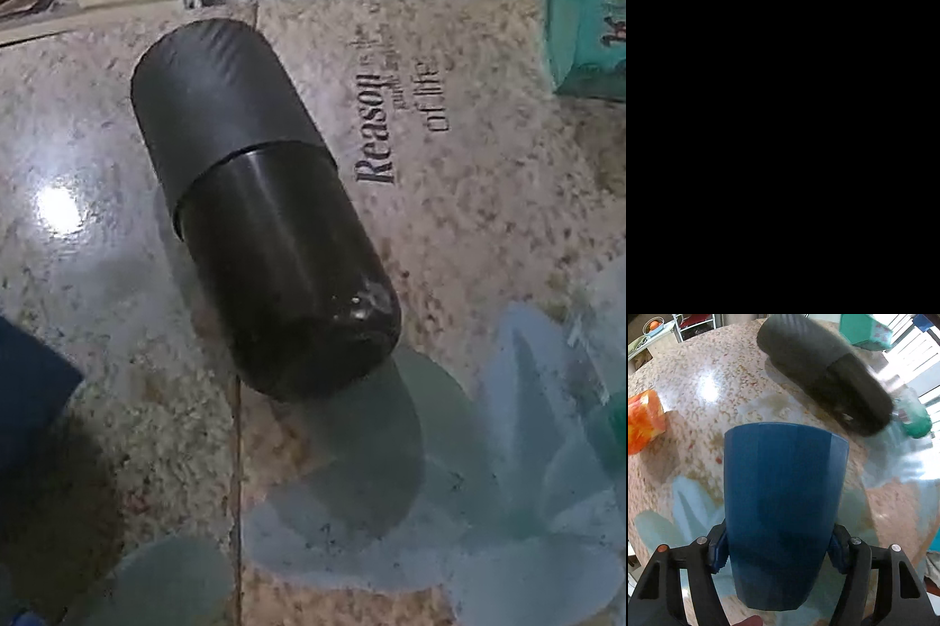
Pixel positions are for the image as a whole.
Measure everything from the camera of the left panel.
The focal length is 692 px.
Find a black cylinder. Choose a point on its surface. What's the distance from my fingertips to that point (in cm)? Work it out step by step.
Where the fingertips would meet: at (352, 599), depth ~ 12.9 cm
Black cylinder: at (265, 218), depth ~ 24.7 cm
Ahead = object depth - fingertip depth = 24.7 - 12.9 = 11.8 cm
Right of the fingertips ~ -3.1 cm
Down from the fingertips ~ -10.7 cm
Total distance = sqrt(ahead**2 + right**2 + down**2) = sqrt(11.8**2 + (-3.1)**2 + (-10.7)**2) = 16.2 cm
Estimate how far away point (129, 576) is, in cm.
26.3
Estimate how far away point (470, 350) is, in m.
0.296
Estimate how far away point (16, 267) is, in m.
0.326
